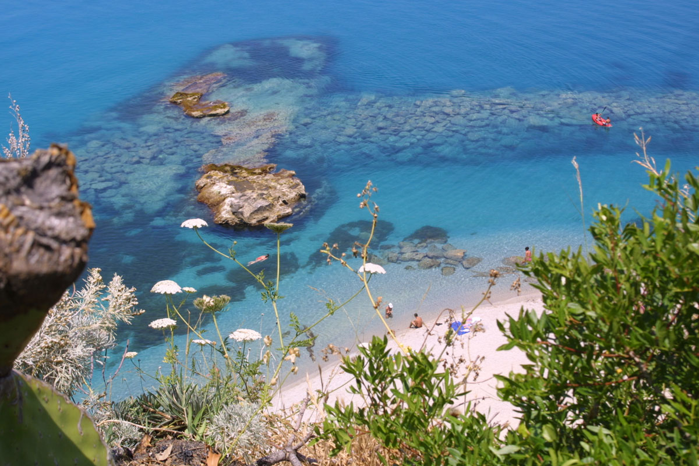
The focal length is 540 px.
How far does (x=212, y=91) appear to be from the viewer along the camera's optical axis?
64.5ft

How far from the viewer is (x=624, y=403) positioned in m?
2.48

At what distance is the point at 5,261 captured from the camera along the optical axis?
1094 mm

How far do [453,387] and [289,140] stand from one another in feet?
46.4

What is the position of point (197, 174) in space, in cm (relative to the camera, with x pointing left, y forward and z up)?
(410, 1455, 158)

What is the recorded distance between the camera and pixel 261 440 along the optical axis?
13.1 feet

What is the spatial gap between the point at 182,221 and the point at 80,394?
525 centimetres

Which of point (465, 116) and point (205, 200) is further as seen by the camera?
point (465, 116)

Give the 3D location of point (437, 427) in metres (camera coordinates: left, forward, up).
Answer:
(-0.42, 2.59, -0.93)

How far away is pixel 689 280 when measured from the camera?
6.75ft

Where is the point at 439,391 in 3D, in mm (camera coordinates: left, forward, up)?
(-477, 2857, -842)

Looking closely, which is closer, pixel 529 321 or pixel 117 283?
pixel 529 321

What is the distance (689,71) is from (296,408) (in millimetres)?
24153

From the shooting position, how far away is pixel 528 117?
17.7 meters

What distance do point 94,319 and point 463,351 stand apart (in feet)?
18.1

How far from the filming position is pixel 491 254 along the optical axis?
39.0ft

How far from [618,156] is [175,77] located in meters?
16.0

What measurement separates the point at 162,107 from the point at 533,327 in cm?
1833

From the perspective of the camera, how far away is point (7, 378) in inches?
73.2

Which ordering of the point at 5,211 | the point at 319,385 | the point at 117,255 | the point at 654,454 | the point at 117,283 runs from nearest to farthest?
the point at 5,211, the point at 654,454, the point at 117,283, the point at 319,385, the point at 117,255

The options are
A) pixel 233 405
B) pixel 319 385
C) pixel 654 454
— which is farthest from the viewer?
pixel 319 385

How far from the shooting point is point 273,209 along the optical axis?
41.3 feet

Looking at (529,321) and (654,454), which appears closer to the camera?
(654,454)
